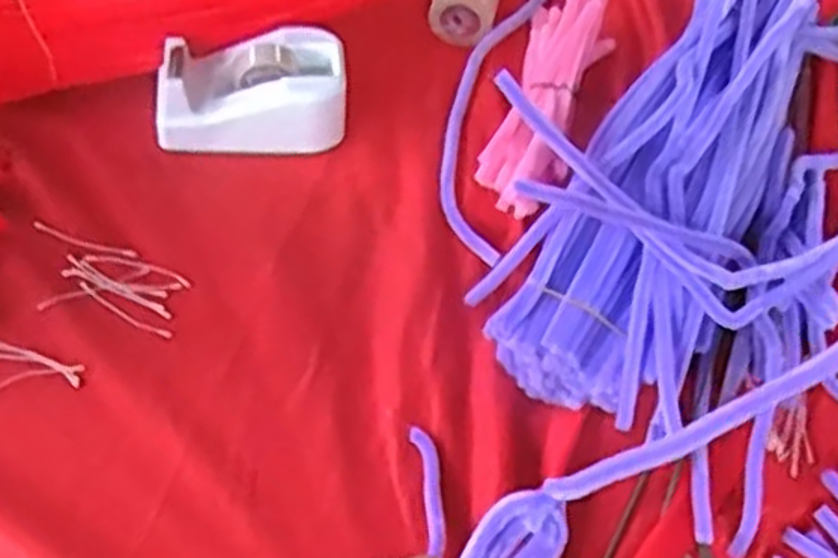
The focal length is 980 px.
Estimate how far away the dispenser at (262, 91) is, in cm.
51.8
